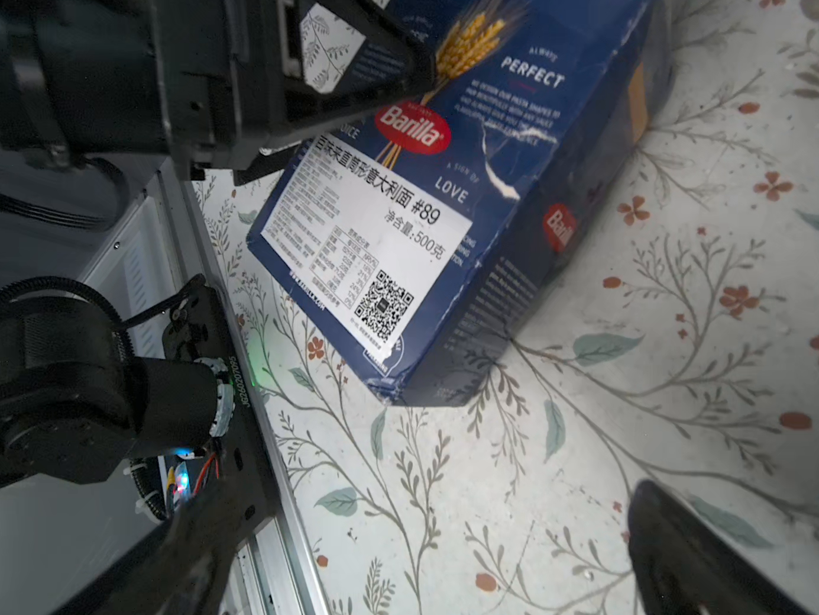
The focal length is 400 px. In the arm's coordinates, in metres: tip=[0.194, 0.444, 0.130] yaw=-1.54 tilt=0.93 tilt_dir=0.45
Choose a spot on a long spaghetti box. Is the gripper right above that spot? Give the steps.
Long spaghetti box: at (424, 216)
Where the gripper would land: (547, 466)
Error right in the image ≈ -0.024 m
Error up in the image ≈ 0.097 m
Image right, in the arm's axes = (cos(yaw), sin(yaw)) = (cos(-1.54), sin(-1.54)) = (0.031, -1.000)
Image up, in the arm's axes = (-sin(yaw), cos(yaw)) = (1.000, 0.031)
Move = error right * image right + error up * image up = -0.024 * (0.031, -1.000) + 0.097 * (1.000, 0.031) = (0.096, 0.027) m
Goal = tip + move = (0.194, 0.444) + (0.096, 0.027) = (0.290, 0.471) m
Length of the move = sqrt(0.096^2 + 0.027^2) = 0.100 m
Lined up (within 0.02 m)? 0.100 >= 0.02, so no
